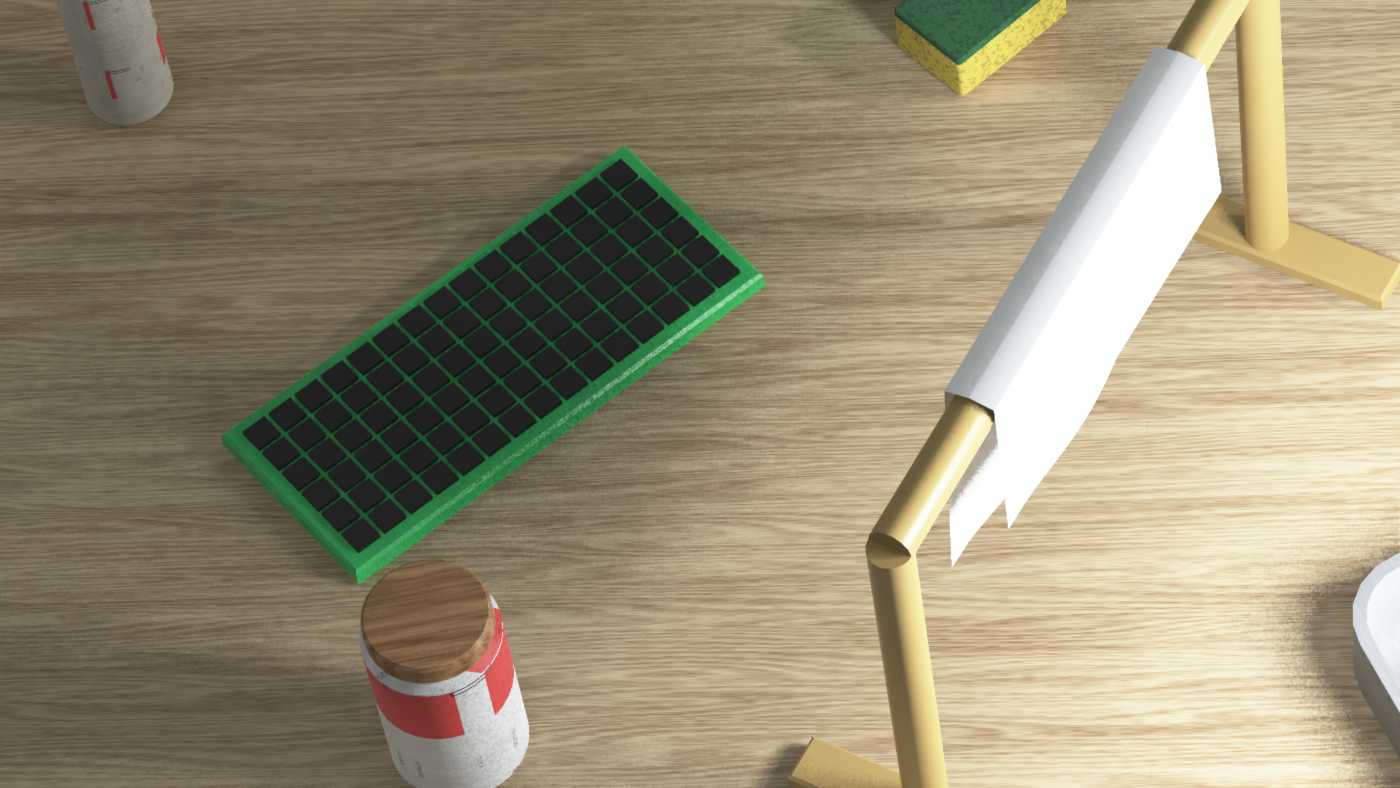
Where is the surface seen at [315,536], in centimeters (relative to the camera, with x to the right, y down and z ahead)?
(-21.9, 8.1, 337.4)

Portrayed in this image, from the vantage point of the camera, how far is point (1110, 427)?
336.7 cm

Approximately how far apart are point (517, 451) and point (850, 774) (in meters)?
0.292

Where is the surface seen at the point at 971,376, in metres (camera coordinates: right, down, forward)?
(0.140, -0.009, 3.042)

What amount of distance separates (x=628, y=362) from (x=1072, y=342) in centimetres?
39.0

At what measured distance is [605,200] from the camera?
11.404ft

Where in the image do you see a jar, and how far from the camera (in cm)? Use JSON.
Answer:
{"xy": [443, 677], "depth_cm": 317.0}

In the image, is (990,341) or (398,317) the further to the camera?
(398,317)

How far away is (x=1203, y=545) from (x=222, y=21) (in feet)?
2.333

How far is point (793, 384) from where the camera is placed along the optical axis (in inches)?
134.12

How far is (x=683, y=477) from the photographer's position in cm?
337.9

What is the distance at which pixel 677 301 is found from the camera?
11.243 ft

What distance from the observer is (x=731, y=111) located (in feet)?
11.551

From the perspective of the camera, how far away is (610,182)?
3480 millimetres

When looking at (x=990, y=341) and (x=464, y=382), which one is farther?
(x=464, y=382)

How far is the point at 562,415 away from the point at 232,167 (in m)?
0.287

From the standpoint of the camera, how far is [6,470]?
3.431 metres

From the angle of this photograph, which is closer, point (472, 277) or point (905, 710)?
point (905, 710)
